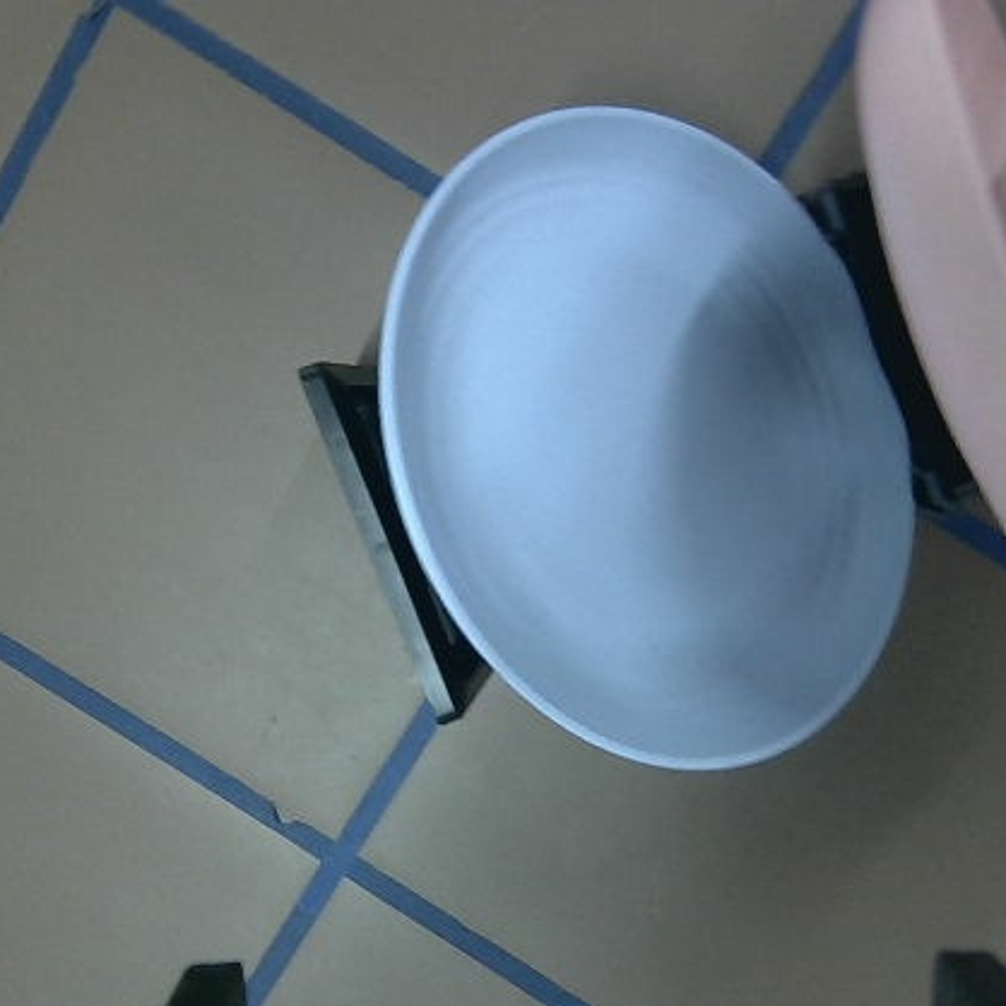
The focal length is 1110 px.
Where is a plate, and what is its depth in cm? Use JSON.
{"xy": [646, 439], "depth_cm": 36.2}
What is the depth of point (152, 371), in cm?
40.7
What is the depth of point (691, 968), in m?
0.424
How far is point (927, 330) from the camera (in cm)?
23.6
